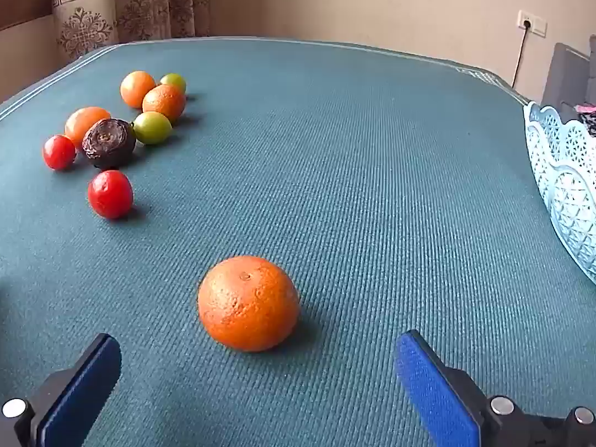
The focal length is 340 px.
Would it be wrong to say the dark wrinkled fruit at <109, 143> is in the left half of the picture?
no
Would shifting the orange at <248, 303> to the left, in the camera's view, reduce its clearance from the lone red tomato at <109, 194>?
yes
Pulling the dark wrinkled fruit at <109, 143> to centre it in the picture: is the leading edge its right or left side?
right
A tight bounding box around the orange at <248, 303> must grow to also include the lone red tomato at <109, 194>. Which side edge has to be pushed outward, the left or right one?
left
